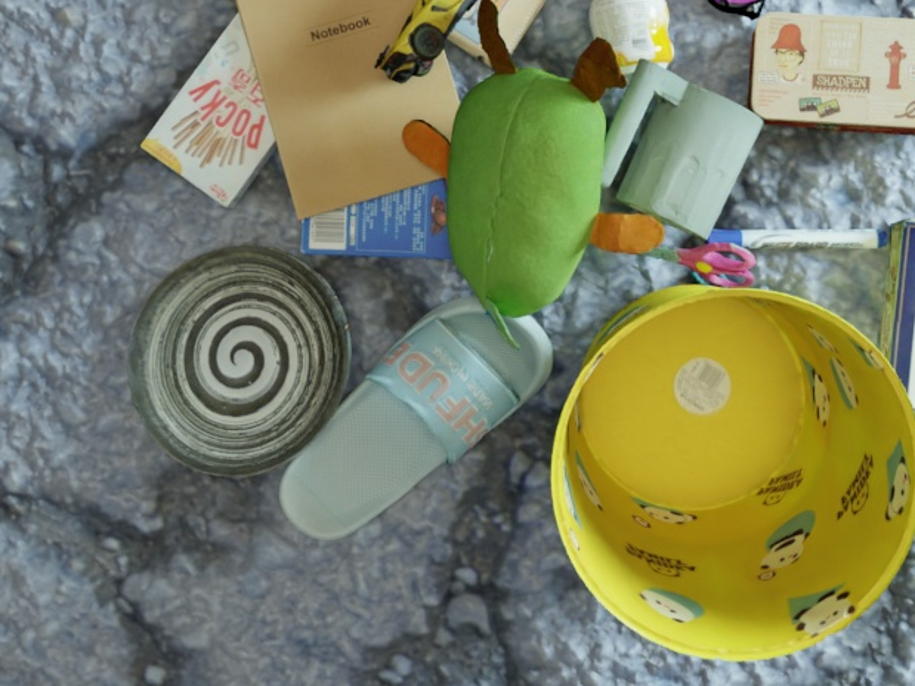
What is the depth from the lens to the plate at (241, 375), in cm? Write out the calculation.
Edge pixels: (241, 245), (239, 477)
Actual size parallel to the image plane ~ 18.1 cm
Apparent size = sqrt((241 - 239)**2 + (477 - 245)**2) = 232 px
Focal length ~ 1360 px
Depth = focal length * actual size / apparent size = 1360 * 18.1 / 232 = 106.1 cm
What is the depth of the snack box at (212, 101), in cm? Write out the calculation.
Edge pixels: (239, 19), (145, 151)
Actual size parallel to the image plane ~ 12.9 cm
Apparent size = sqrt((239 - 145)**2 + (151 - 19)**2) = 162 px
Depth = focal length * actual size / apparent size = 1360 * 12.9 / 162 = 108.3 cm
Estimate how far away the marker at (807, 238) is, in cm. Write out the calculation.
Edge pixels: (707, 239), (885, 239)
Actual size parallel to the image plane ~ 14.3 cm
Apparent size = 885 - 707 = 178 px
Depth = focal length * actual size / apparent size = 1360 * 14.3 / 178 = 109.3 cm
